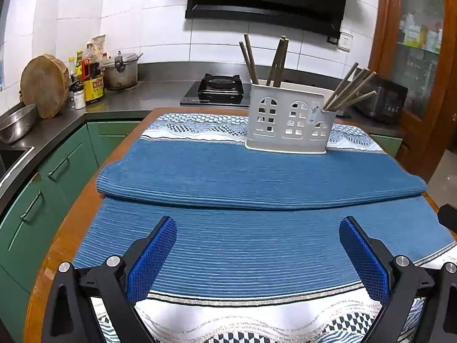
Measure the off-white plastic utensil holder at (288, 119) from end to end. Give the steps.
Real span ≈ 15.7 cm
Edges: (288, 152), (295, 83)
Apparent span = √((295 − 288)² + (152 − 83)²) = 69 px
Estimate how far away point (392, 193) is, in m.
0.352
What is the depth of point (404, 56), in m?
0.875
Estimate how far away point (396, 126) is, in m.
0.913
